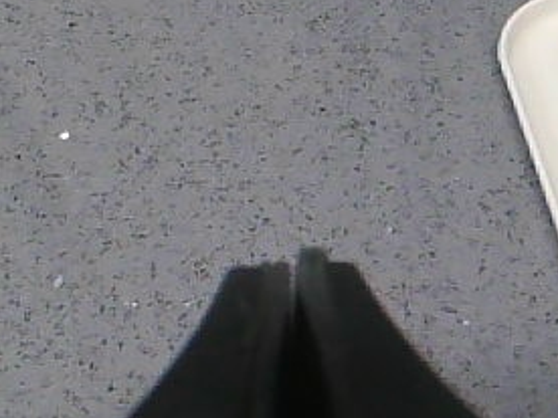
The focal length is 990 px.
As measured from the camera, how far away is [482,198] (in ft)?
1.406

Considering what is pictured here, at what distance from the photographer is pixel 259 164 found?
17.66 inches

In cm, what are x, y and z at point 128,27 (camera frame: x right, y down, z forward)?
(-7.6, -9.2, 49.4)

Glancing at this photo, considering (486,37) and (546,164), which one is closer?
(546,164)

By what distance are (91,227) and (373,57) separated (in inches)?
6.03

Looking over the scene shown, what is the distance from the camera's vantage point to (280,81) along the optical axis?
46.9 cm

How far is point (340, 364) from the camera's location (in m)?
0.092

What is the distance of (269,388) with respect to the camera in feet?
0.304

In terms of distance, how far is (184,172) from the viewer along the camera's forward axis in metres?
0.451

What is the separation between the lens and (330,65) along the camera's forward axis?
470mm

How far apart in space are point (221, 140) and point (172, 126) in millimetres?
25

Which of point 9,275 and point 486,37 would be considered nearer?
point 9,275

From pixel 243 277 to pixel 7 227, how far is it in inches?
13.83

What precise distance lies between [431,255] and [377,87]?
0.089m

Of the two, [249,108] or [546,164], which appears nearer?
[546,164]

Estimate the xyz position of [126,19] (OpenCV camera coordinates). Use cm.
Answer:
(-7.8, -9.6, 49.7)

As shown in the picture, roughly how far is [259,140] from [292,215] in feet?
0.138

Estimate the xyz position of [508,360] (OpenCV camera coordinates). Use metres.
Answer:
(0.089, 0.058, 0.395)

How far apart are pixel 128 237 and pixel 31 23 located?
13.9 cm

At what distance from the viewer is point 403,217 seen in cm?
42.9

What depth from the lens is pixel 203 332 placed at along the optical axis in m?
0.103
